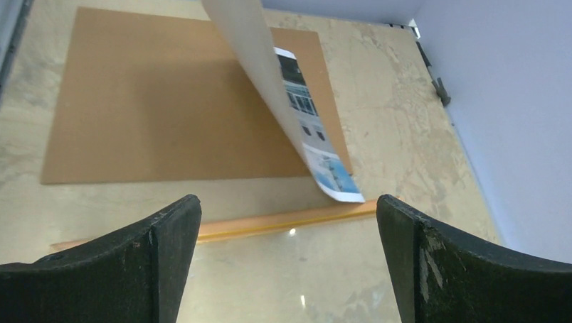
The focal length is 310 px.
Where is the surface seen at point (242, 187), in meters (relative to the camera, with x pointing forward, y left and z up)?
(0.419, 0.058, -0.035)

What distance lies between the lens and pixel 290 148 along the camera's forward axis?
0.464m

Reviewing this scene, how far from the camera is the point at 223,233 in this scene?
1.244 feet

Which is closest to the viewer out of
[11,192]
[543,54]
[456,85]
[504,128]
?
[11,192]

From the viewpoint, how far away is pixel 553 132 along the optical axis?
0.432 meters

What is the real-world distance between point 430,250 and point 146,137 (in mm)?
404

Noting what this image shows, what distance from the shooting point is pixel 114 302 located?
0.252 feet

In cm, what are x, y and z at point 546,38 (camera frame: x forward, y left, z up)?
(44.4, -38.2, 18.0)

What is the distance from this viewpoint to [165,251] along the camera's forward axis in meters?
0.107

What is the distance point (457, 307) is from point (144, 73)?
1.614ft

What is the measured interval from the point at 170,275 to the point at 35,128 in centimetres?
39.9

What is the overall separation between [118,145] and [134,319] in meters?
0.367

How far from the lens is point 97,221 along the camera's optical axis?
1.171ft

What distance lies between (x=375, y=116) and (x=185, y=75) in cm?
32.2

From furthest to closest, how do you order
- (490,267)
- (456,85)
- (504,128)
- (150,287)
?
(456,85)
(504,128)
(150,287)
(490,267)

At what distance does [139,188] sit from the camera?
1.265 feet

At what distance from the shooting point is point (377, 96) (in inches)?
22.13

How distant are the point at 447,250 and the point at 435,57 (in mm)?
680

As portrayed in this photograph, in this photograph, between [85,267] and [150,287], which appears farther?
[150,287]

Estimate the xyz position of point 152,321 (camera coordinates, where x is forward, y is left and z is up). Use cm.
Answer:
(9.7, 4.3, -5.1)

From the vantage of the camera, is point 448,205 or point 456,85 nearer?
point 448,205

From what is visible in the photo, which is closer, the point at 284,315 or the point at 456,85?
the point at 284,315

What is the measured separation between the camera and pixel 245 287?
1.182 ft
